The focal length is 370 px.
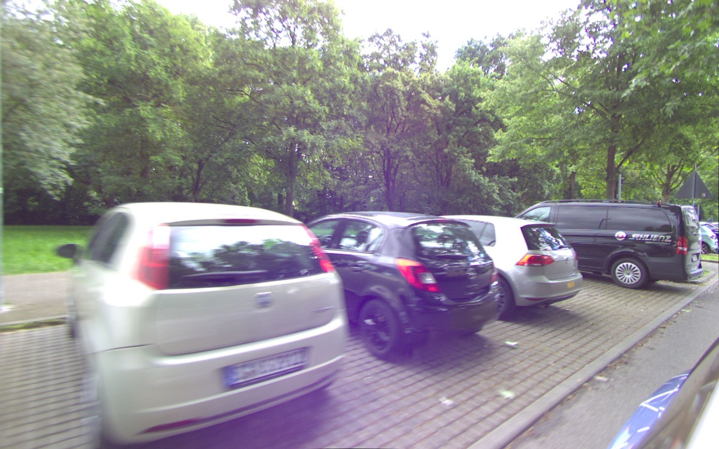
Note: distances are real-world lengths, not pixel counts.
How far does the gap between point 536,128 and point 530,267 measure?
8.08 m

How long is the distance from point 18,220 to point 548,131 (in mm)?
40685

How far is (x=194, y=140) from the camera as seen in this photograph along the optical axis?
18775mm

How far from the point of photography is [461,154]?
2175 cm

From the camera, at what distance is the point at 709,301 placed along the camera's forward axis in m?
7.10

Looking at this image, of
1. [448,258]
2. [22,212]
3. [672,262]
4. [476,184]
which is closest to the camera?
[448,258]

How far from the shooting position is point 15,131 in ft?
29.3

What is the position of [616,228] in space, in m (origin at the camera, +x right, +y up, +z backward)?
(5.97, -0.18, -8.46)

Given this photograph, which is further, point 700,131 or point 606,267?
point 700,131

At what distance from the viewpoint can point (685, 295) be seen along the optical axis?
7399 millimetres

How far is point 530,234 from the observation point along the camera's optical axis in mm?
5178

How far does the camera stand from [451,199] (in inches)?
860

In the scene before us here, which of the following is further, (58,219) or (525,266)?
(58,219)

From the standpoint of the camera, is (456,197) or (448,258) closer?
(448,258)

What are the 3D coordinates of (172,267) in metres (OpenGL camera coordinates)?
(-1.98, -0.50, -4.03)

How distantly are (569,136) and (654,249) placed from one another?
13.8ft

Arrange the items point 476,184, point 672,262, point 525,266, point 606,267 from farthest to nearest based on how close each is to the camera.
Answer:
point 476,184
point 606,267
point 672,262
point 525,266

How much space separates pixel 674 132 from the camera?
485 inches

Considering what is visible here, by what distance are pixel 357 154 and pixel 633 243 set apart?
1900 centimetres

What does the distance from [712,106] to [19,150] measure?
18.7 metres

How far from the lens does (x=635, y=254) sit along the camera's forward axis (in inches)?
329

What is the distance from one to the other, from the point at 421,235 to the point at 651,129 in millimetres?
11758

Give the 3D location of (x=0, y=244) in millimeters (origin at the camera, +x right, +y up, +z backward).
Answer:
(-4462, -288, -4682)
